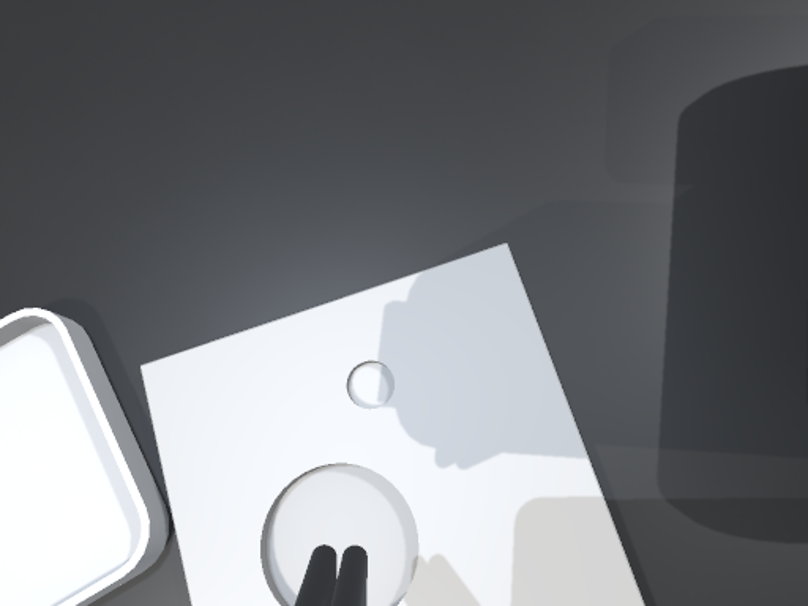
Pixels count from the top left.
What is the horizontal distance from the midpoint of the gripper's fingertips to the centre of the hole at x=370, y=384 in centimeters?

4

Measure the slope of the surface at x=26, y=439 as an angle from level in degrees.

0

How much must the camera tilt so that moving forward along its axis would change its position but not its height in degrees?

75

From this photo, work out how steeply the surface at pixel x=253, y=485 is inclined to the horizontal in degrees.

0

